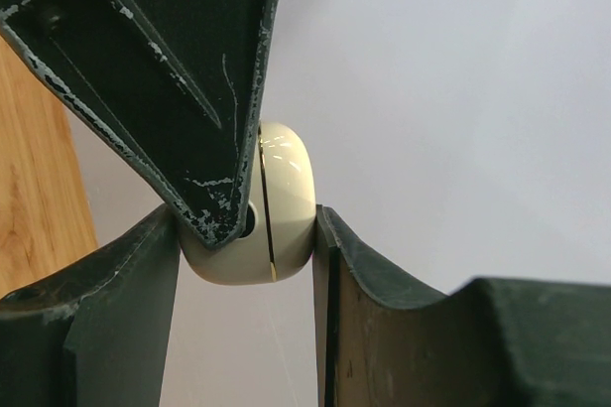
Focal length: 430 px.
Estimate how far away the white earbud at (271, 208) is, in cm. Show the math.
Actual span ≈ 4.7 cm
Edges: (216, 282), (309, 159)
Span in pixels = √((309 − 216)² + (282 − 159)²) = 154 px
Depth = focal length × actual span / span in pixels = 430 × 4.7 / 154 = 13.1 cm
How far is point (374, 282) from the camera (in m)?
0.08
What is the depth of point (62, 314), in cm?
6.1
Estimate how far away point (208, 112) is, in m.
0.11
